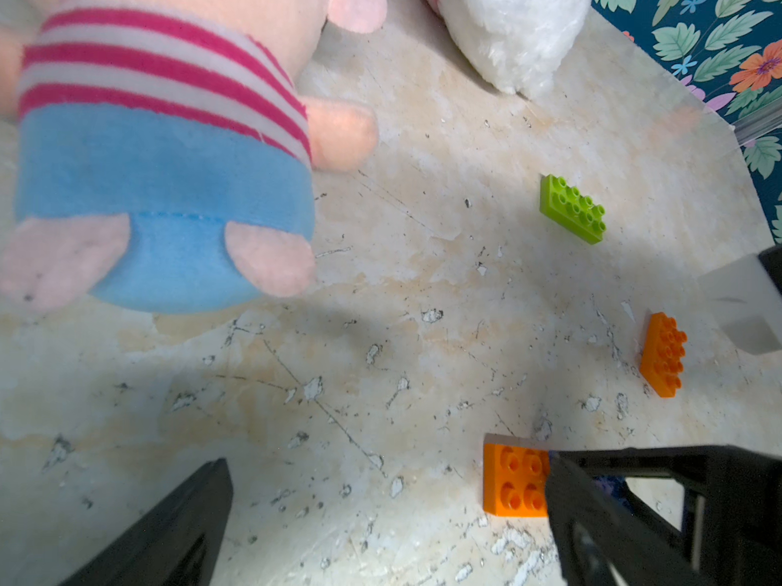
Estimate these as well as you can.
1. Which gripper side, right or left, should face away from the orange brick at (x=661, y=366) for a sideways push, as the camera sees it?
Left
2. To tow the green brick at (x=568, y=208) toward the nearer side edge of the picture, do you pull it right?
Yes
